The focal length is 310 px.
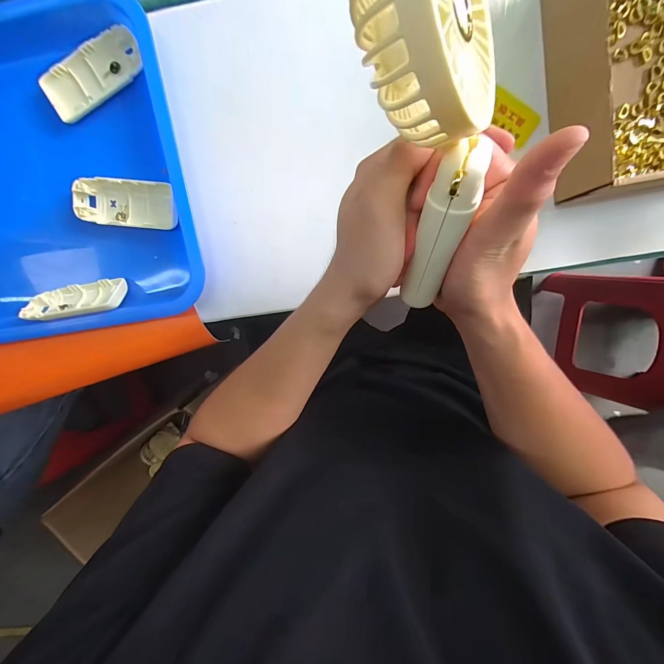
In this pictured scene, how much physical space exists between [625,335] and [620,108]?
3.444 ft

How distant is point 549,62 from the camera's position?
0.968ft

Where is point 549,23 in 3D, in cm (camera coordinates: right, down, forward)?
(20.1, -28.7, 28.7)

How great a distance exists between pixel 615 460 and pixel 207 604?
13.23 inches

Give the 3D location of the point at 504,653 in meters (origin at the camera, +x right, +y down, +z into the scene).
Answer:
(0.087, 0.162, 0.156)

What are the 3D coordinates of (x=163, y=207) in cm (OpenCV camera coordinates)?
(-17.7, -13.0, 32.5)

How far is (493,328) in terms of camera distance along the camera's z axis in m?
0.218

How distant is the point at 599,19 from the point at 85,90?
0.465 m

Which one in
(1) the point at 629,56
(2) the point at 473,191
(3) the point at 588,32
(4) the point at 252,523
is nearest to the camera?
(2) the point at 473,191

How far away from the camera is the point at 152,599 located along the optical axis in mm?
169

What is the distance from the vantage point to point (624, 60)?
0.966ft

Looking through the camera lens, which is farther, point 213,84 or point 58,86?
point 213,84

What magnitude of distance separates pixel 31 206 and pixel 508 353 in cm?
78.2

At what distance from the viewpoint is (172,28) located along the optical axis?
321mm

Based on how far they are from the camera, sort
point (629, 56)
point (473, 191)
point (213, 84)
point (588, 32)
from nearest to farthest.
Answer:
point (473, 191)
point (588, 32)
point (629, 56)
point (213, 84)

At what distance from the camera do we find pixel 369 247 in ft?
0.616

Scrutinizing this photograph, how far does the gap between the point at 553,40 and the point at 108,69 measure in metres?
0.432

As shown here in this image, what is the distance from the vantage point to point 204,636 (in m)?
0.160

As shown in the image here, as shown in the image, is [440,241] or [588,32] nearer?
[440,241]

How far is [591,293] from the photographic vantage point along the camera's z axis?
82.7cm

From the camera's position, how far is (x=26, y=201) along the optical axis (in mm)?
546

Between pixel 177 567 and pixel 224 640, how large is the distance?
49mm
